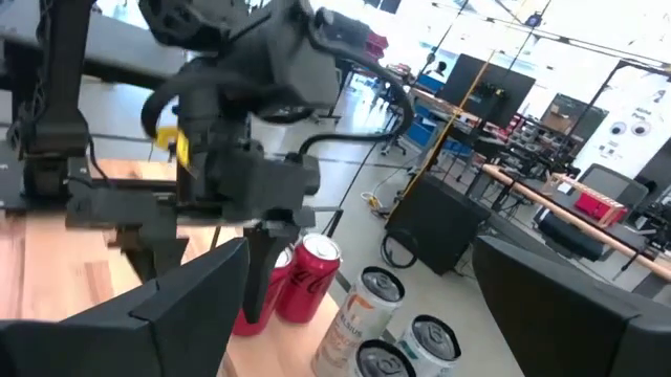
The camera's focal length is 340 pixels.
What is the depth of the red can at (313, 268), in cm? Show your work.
Real size ~ 12.6 cm
Endpoints: (296, 321), (324, 235)
Size in the image = sqrt((324 - 296)**2 + (321 - 235)**2) = 90 px
Depth = focal length * real size / size in the image = 340 * 12.6 / 90 = 47.6 cm
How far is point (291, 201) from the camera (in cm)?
23.7
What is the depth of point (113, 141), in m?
2.370
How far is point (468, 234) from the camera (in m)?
2.359
